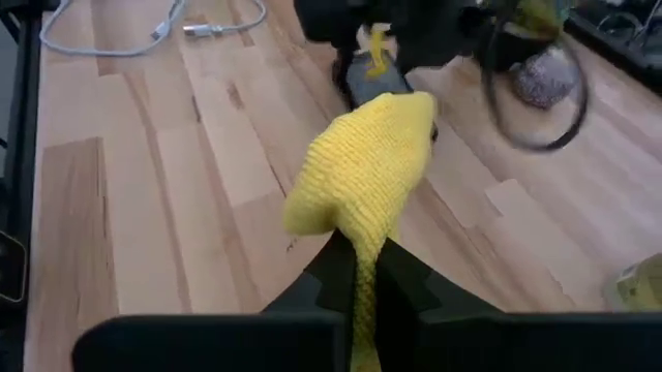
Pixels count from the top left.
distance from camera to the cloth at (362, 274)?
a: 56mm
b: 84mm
b
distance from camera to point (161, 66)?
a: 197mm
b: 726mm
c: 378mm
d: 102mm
c
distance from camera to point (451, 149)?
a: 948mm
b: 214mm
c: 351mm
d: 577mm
c
